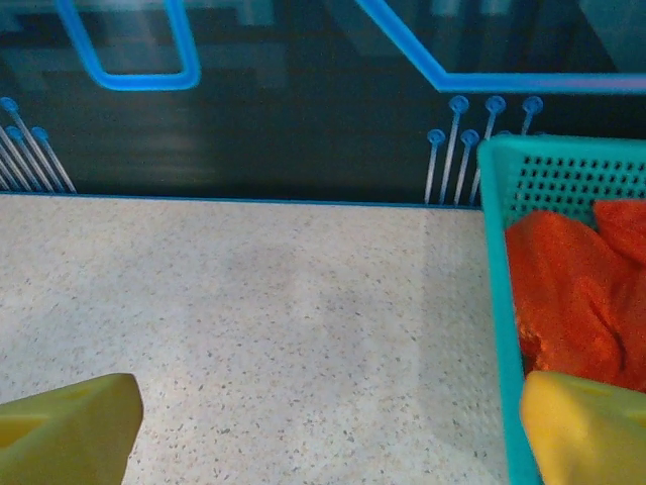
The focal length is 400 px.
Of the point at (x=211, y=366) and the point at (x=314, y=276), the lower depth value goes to the point at (x=211, y=366).
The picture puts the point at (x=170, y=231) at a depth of 48.6 centimetres.
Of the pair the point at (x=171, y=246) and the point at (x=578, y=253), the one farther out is the point at (x=171, y=246).
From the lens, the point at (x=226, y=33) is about 39.1 centimetres away.
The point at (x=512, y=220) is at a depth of 43.3 centimetres.
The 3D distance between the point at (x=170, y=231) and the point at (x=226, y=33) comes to 23.5 centimetres.
